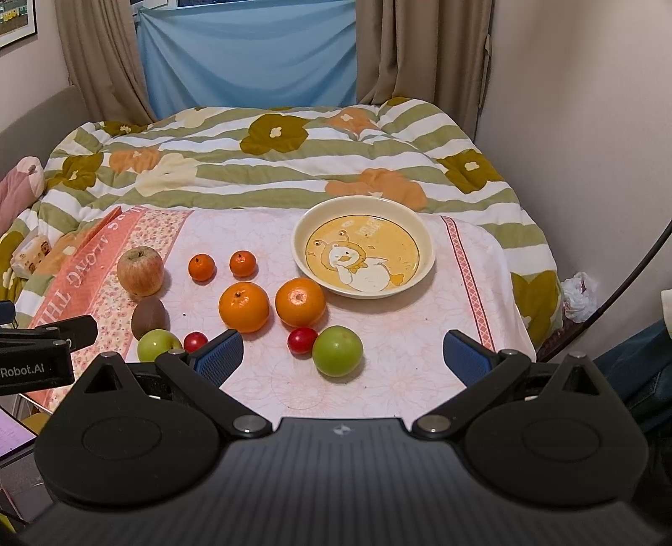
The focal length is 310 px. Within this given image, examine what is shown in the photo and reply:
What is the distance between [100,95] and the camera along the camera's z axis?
3.661 feet

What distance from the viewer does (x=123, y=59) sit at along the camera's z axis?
101.8 centimetres

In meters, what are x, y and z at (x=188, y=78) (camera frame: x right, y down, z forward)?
(-0.796, -0.954, 1.304)

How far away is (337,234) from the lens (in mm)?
467

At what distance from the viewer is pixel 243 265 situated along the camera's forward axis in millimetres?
399

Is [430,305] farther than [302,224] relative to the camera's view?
No

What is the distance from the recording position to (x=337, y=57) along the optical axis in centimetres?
131.8

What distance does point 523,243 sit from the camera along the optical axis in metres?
0.682

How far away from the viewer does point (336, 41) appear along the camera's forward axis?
4.116 feet

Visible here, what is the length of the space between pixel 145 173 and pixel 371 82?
40.05 inches

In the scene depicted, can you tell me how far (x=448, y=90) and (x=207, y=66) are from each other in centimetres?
121.0

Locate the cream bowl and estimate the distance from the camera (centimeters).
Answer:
(424,235), 43.9 centimeters

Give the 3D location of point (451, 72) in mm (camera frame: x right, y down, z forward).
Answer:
(519, -881, 1213)

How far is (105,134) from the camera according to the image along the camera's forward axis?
3.491 feet

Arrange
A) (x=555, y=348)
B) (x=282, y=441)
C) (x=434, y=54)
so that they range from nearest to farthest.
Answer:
1. (x=282, y=441)
2. (x=555, y=348)
3. (x=434, y=54)

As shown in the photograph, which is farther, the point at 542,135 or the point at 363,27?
the point at 363,27

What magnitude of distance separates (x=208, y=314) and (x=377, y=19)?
1.274 metres

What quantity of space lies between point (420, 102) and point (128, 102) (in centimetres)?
143.4
